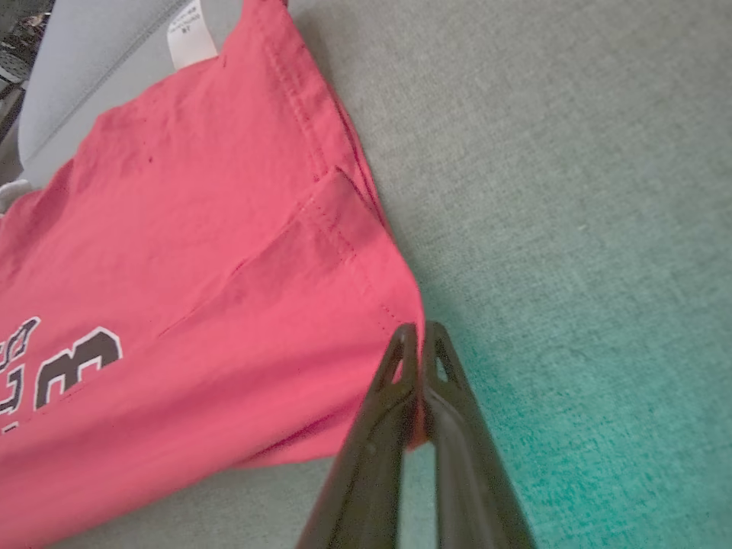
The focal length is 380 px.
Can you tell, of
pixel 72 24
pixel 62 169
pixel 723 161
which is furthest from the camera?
pixel 72 24

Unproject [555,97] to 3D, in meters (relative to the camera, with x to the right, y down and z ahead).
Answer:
(0.062, -0.058, 0.119)

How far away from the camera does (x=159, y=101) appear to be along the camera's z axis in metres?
0.22

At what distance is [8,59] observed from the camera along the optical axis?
2578 millimetres

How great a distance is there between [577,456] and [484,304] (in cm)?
4.9

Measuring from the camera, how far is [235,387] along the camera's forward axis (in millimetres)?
140

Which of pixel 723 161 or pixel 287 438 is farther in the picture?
pixel 287 438

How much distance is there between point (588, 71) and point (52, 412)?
0.26 metres

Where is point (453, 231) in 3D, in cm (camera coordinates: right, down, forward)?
(2.9, -1.4, 12.3)

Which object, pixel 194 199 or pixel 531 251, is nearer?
pixel 531 251

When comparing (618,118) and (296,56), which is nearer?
(618,118)

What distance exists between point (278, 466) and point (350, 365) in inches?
1.97

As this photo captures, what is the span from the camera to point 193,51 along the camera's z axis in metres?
0.22

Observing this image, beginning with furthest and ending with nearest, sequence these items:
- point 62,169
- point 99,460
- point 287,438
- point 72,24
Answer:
point 72,24, point 62,169, point 99,460, point 287,438

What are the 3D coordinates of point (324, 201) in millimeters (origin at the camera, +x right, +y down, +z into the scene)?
(-14, -25, 135)

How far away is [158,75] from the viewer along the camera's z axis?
0.898 feet

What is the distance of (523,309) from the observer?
4.16 inches

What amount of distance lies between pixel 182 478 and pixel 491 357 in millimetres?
122

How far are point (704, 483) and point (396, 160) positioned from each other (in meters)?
0.13

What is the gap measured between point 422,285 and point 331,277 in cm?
3.2

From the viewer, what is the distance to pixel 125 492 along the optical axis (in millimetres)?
152

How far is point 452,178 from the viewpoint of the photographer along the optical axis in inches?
5.08

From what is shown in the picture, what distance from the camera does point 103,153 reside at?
0.24 metres
